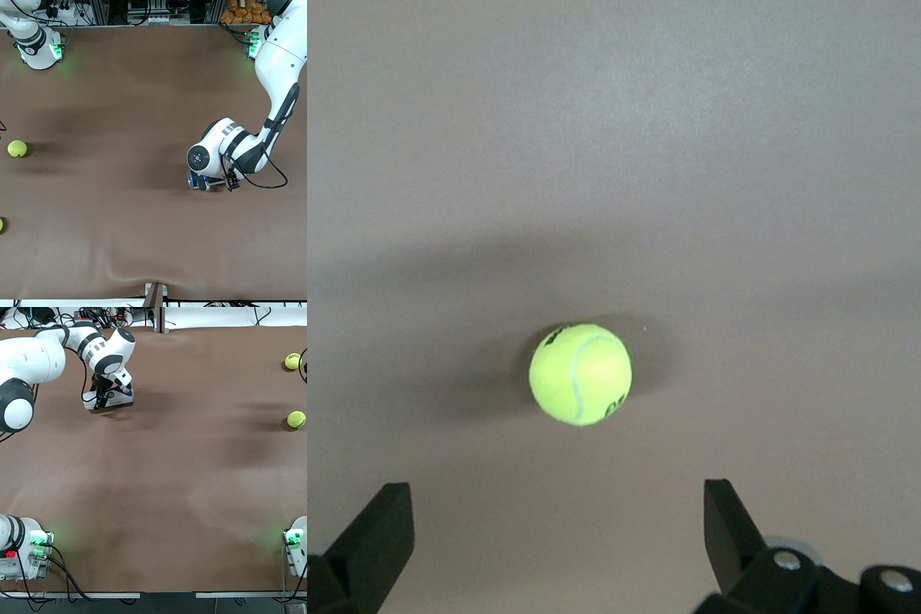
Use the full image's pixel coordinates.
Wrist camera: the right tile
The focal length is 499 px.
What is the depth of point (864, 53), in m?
0.313
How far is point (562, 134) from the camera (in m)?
0.323
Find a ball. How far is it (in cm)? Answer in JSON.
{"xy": [582, 375], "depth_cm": 32.5}
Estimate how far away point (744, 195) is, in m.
0.337
